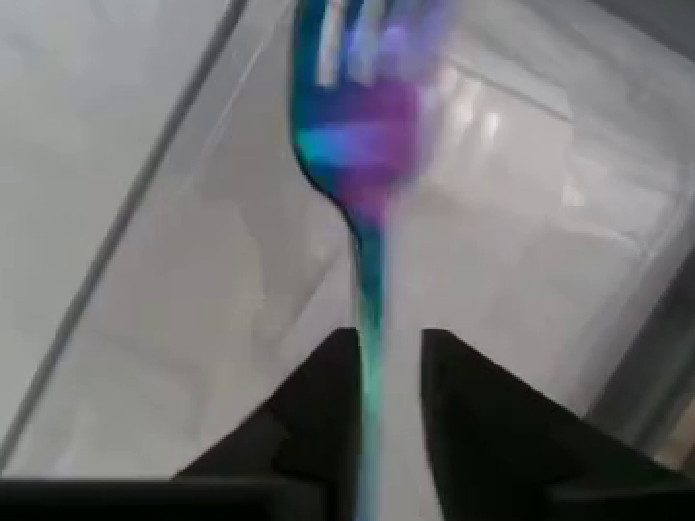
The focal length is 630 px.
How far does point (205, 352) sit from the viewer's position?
206 millimetres

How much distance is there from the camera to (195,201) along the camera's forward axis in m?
0.186

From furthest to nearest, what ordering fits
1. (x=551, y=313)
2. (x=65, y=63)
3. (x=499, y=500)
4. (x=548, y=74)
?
1. (x=551, y=313)
2. (x=548, y=74)
3. (x=65, y=63)
4. (x=499, y=500)

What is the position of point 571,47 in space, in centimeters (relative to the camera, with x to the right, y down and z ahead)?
(6.9, -6.6, 19.5)

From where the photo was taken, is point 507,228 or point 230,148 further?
point 507,228

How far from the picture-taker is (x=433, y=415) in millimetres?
94

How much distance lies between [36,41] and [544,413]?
16.2 cm

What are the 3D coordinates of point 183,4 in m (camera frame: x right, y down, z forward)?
(-0.045, -0.071, 0.171)

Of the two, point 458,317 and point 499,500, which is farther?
point 458,317

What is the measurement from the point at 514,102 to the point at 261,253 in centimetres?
9.3

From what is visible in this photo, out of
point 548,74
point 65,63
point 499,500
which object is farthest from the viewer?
point 548,74

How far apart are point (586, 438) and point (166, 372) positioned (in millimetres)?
161

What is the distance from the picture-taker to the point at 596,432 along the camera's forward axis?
0.070 m

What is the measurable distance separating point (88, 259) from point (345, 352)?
12.6 cm

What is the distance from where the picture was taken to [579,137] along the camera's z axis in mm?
207

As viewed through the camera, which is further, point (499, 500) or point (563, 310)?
point (563, 310)

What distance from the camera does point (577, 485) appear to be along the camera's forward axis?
59 millimetres

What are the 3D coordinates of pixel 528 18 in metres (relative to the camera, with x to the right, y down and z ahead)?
(0.054, -0.073, 0.189)

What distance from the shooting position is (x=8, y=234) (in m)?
0.184

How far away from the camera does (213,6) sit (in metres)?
0.172

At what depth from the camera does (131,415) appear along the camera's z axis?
0.688 feet

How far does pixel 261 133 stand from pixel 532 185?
0.091 meters

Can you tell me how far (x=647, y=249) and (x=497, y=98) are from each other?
80 millimetres
